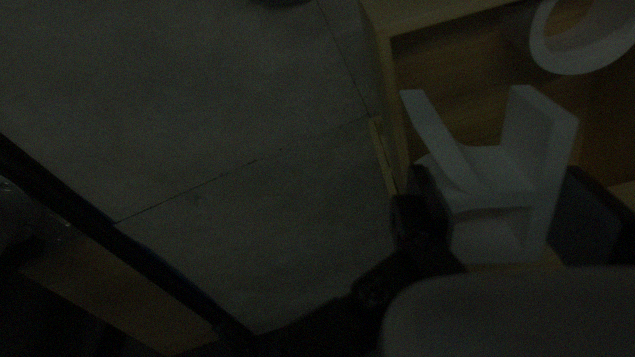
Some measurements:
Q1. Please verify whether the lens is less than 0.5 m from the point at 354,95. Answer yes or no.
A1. Yes

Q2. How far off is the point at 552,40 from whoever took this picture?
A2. Depth: 0.244 m.

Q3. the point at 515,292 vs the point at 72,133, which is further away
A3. The farther one is the point at 72,133.

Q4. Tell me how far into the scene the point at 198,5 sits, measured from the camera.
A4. It's roughly 0.311 m from the lens.

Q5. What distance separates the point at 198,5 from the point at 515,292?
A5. Roughly 0.310 m.

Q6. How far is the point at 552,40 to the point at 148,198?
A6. Looks like 0.394 m.

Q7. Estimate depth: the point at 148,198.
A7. That's 0.436 m.

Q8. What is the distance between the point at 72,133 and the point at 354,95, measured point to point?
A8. They're about 0.262 m apart.

